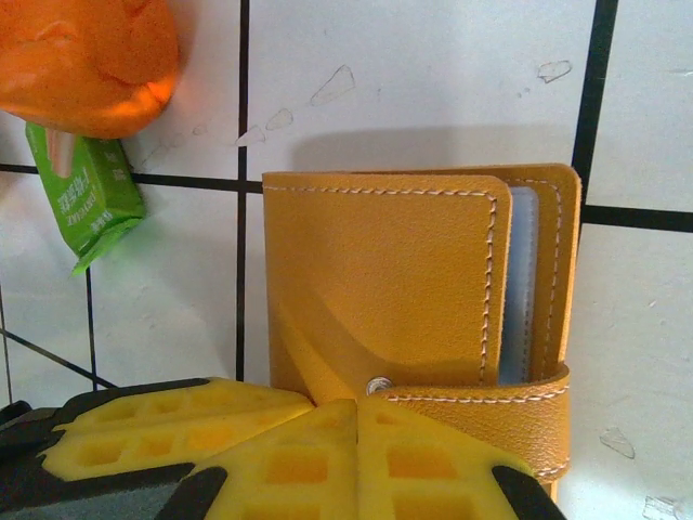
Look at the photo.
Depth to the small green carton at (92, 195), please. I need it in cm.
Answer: 16.2
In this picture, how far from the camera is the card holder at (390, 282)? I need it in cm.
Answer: 9.5
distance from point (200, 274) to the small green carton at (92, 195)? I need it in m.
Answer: 0.052
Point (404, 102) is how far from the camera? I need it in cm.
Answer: 11.0
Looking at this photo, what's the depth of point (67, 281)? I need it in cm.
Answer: 21.2
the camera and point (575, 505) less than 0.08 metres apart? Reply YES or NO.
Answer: NO.
